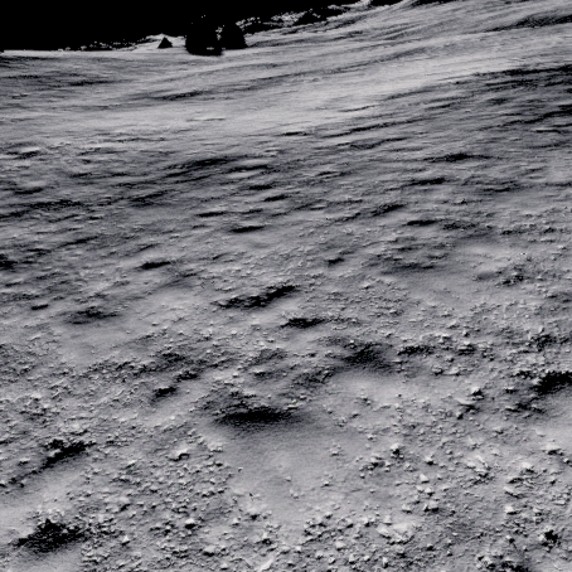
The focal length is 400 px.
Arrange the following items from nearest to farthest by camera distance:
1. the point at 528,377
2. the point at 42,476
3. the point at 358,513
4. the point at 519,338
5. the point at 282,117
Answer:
the point at 358,513, the point at 42,476, the point at 528,377, the point at 519,338, the point at 282,117

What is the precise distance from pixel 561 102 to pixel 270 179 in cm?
1256

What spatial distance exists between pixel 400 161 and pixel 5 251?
11259 millimetres

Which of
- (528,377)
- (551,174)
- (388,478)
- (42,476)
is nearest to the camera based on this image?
(388,478)

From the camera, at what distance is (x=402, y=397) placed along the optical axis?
4.79m

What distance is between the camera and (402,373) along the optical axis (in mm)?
5134

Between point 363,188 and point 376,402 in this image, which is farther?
point 363,188

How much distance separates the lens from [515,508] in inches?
139

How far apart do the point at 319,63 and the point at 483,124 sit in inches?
1353

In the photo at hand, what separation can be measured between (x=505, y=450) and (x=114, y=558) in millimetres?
3971

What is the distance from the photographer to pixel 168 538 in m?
3.59

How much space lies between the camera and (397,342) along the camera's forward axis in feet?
18.6

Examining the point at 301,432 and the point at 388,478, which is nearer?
the point at 388,478

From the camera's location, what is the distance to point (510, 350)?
5.28m

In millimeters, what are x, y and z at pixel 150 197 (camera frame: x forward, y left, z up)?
(12673, 4215, 2696)

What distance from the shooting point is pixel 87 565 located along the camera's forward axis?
11.3 feet

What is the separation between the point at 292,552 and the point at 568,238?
732 cm

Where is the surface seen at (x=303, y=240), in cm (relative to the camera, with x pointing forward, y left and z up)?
(885, -35, 95)

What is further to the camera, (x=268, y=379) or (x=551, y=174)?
(x=551, y=174)

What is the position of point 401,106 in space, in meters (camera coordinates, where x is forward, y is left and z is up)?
(19.81, -5.31, 8.21)

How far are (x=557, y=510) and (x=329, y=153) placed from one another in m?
12.9

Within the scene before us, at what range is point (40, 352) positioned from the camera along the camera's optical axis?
253 inches

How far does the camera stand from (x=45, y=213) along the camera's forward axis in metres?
12.5
